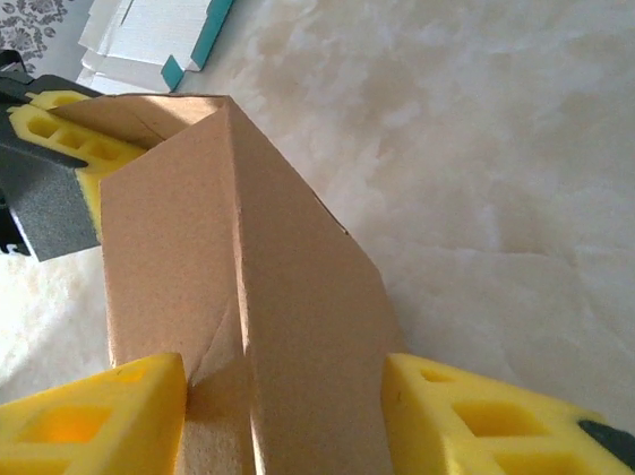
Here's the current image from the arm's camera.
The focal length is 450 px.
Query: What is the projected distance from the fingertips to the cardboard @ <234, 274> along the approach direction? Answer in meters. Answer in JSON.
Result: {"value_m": 0.013}
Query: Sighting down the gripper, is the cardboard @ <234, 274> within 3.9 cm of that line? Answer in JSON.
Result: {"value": true}
